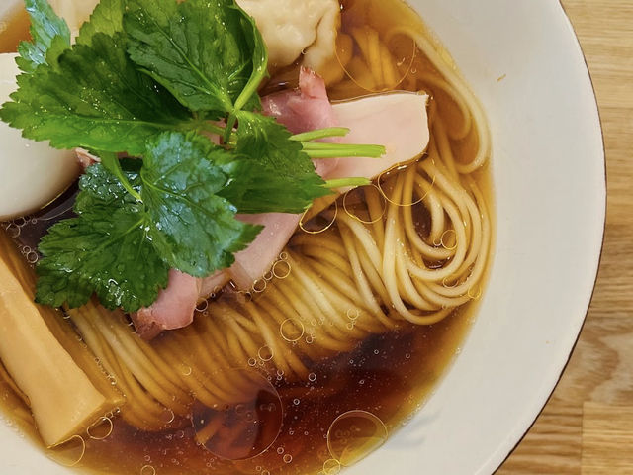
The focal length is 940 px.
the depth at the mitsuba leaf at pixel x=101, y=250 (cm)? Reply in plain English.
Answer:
Maybe 23.5 centimeters.
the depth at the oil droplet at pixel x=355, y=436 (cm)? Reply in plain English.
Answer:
Maybe 25.9 centimeters.
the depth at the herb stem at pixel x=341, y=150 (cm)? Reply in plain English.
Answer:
Maybe 24.0 centimeters.
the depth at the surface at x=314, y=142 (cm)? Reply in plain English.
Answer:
Maybe 24.2 centimeters.
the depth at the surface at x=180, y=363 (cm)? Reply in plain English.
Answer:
Maybe 26.4 centimeters.
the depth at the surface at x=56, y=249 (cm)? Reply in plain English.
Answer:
Maybe 24.1 centimeters.
